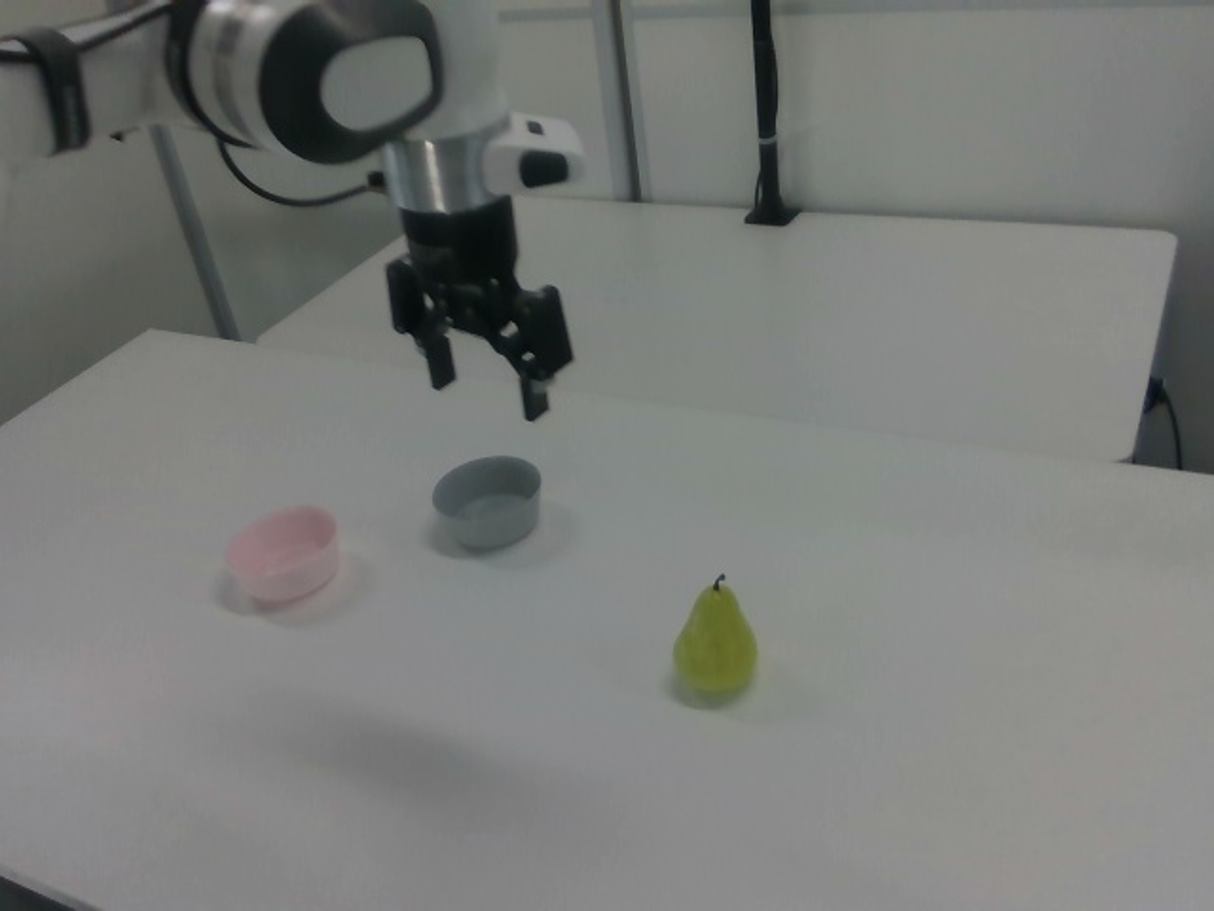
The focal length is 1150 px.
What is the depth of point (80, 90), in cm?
63.2
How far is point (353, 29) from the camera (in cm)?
60.9
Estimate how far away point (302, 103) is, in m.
0.609
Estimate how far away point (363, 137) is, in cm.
63.7
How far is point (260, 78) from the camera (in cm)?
60.2
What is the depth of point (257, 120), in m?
0.620
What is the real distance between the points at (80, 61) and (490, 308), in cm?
28.5
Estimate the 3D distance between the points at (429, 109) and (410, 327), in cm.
21.6
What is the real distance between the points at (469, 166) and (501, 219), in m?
0.052
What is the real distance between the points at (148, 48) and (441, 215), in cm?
19.6
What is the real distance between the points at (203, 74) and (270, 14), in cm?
6.0
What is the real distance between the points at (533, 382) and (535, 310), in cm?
6.5
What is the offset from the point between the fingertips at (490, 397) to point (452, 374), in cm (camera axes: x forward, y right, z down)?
2.4, -3.2, -1.9
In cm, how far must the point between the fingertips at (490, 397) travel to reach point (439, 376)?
4.5
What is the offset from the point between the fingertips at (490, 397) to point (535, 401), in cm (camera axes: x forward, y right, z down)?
-4.1, 3.7, 0.5
